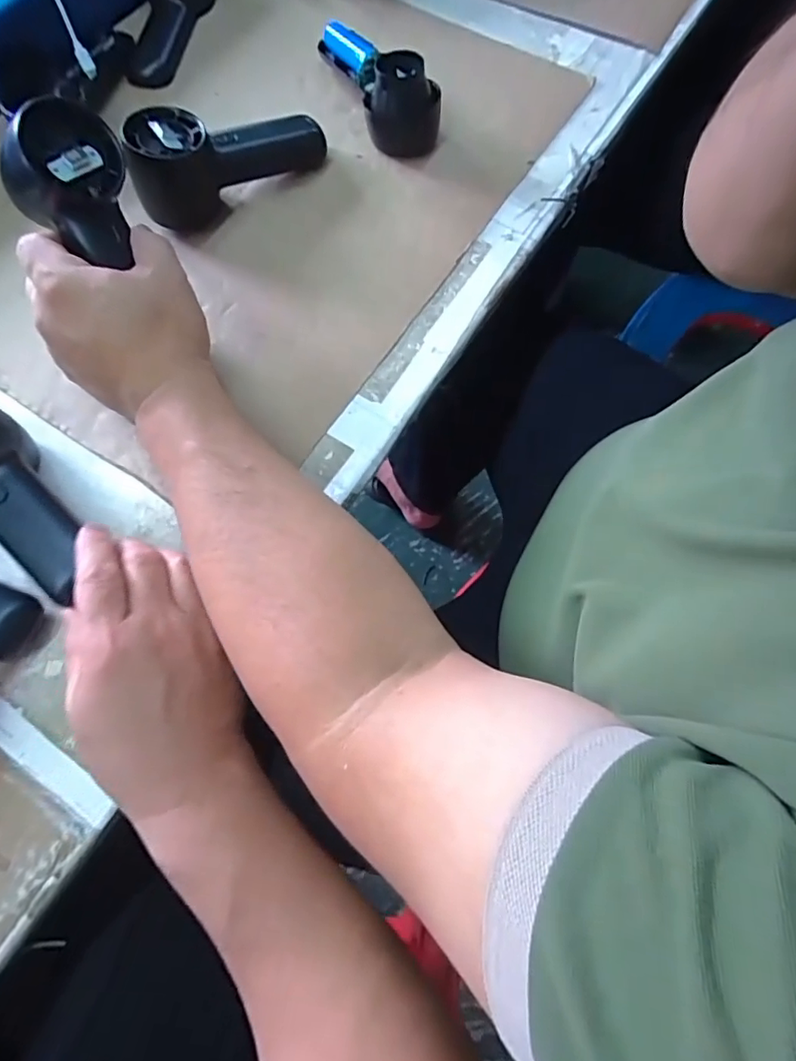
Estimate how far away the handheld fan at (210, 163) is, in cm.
43.6
